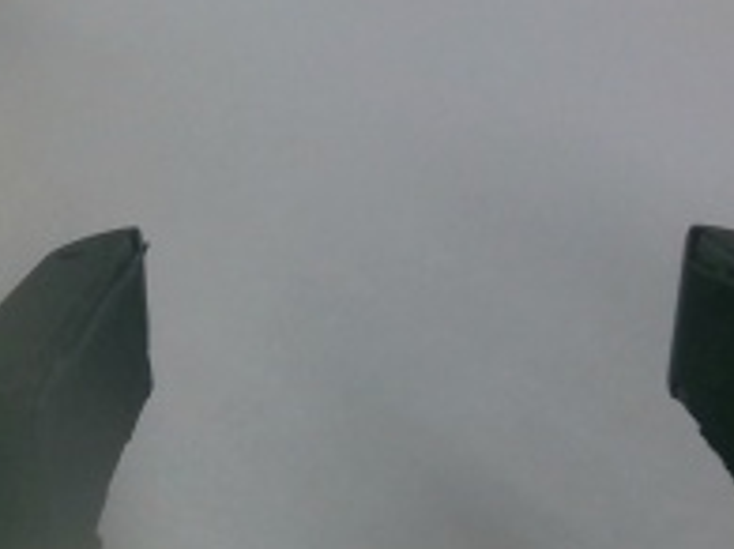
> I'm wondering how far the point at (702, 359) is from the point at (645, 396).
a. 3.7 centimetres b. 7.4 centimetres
b
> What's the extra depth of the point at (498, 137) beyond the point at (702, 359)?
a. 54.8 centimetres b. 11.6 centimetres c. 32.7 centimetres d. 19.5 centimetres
b
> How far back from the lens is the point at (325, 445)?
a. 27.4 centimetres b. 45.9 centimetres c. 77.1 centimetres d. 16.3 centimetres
d
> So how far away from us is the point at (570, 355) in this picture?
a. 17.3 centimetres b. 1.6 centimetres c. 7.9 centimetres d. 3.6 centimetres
a
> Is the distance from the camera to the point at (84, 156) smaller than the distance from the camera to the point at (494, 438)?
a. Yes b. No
b
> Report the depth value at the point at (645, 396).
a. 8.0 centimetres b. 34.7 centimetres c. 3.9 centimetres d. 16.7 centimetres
d
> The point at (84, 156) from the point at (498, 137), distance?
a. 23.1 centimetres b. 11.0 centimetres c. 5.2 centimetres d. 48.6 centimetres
b
